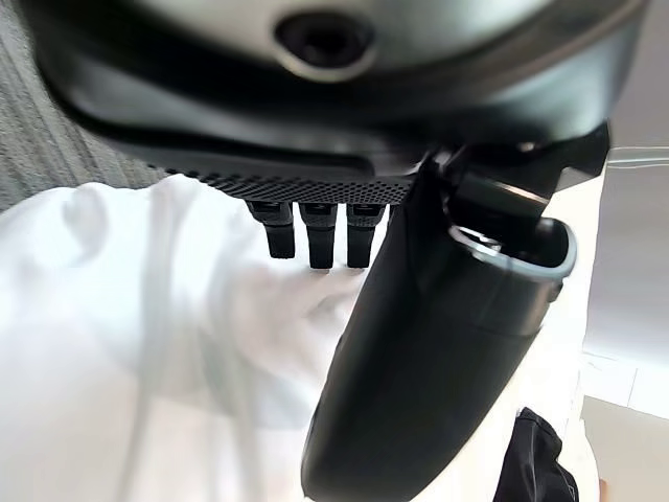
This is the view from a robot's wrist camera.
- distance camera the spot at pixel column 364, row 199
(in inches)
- That's 4.8 inches.
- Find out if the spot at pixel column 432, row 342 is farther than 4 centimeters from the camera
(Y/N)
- Y
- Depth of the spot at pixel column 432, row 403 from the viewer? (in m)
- About 0.084 meters.
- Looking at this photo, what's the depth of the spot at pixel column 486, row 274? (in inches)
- It's roughly 2.5 inches from the lens.
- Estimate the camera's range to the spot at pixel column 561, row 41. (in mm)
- 44 millimeters from the camera.
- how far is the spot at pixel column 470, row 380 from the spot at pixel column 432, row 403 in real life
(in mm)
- Somewhere around 12 millimeters.
